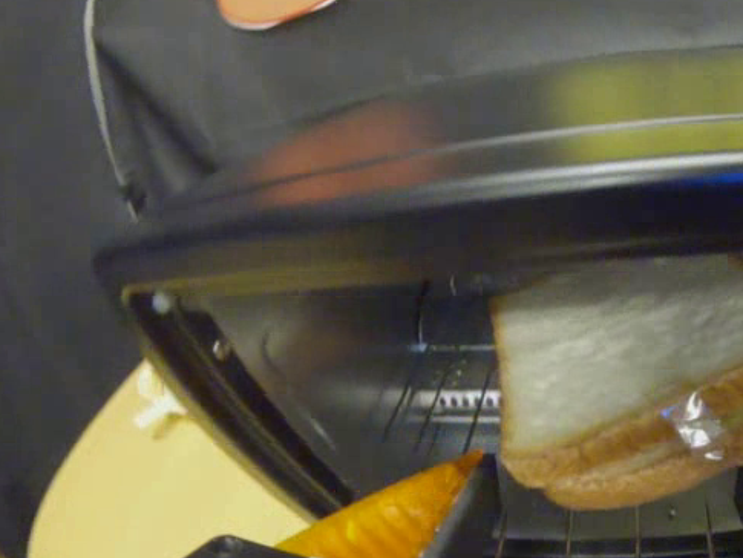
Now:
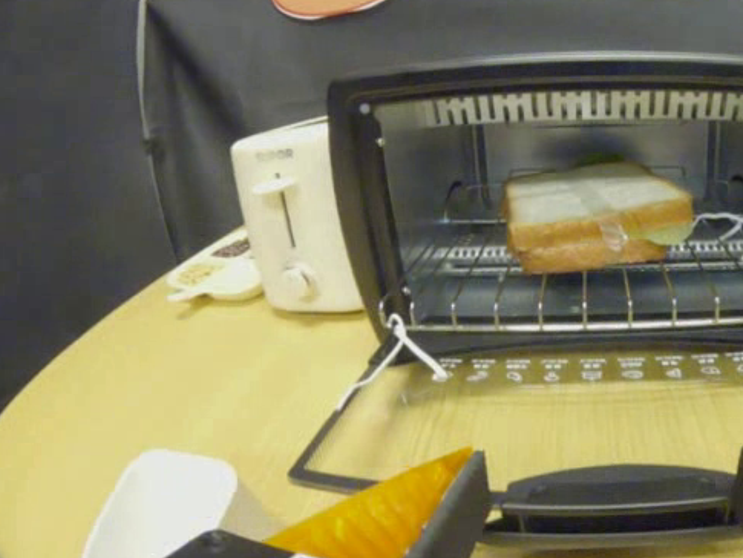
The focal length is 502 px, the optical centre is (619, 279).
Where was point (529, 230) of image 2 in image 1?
[537, 460]
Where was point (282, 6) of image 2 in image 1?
[232, 18]
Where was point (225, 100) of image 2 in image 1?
[189, 134]
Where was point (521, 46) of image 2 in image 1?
[527, 29]
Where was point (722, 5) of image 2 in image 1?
out of view
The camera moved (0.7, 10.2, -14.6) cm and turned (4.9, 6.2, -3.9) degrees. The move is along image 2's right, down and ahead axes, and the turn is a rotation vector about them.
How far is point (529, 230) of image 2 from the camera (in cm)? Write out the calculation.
Match in image 1: (537, 460)
Lens distortion: too large to triangulate
Depth by eye ≈ 27.6 cm
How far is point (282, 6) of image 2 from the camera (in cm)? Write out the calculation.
Match in image 1: (232, 18)
Lens distortion: too large to triangulate
Depth by eye ≈ 54.4 cm
